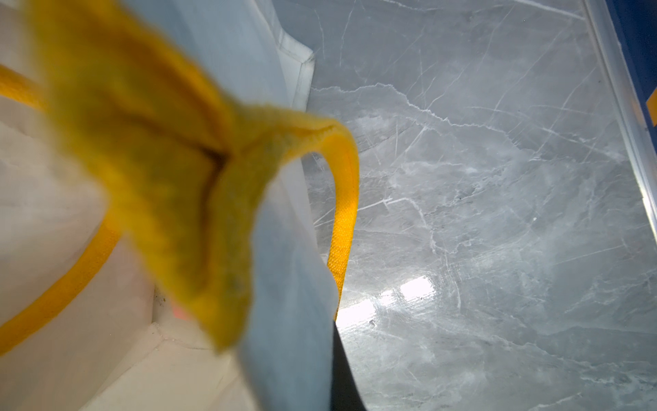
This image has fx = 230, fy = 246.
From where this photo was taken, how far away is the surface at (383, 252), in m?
0.239 metres.
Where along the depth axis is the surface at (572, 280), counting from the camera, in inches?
9.0 inches.
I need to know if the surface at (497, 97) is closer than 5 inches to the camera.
No.
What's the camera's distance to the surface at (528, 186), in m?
0.224 metres.
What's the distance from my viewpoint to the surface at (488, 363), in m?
0.240 metres.
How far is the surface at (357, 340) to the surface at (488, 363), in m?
0.138 metres.
